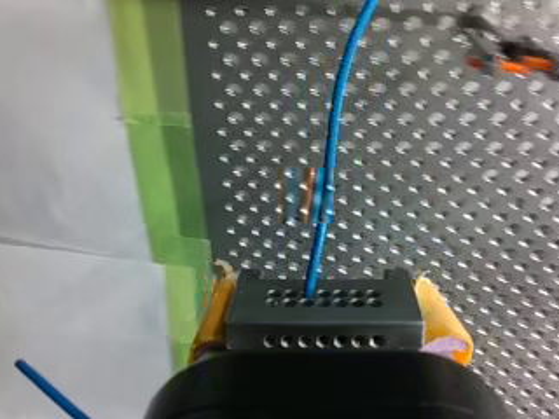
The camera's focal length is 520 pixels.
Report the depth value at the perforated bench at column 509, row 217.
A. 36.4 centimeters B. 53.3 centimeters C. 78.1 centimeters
A. 36.4 centimeters
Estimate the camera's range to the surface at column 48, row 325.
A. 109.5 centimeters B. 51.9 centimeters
B. 51.9 centimeters
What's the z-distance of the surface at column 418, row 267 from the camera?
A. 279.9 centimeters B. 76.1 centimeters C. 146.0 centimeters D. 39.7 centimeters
D. 39.7 centimeters
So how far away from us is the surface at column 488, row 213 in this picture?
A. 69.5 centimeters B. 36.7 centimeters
B. 36.7 centimeters
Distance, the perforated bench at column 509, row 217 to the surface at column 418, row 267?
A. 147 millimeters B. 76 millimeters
B. 76 millimeters
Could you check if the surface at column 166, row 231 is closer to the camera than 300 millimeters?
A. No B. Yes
A. No
